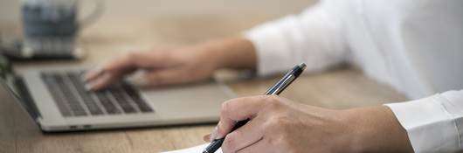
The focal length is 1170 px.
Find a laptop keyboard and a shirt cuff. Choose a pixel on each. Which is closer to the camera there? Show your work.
Laptop keyboard: at (92, 100), depth ≈ 148.3 cm
Shirt cuff: at (270, 48), depth ≈ 168.9 cm
Compare the depths: 148.3 < 168.9
Answer: laptop keyboard
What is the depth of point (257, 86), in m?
1.617
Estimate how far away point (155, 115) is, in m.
1.409
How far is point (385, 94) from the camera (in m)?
1.553
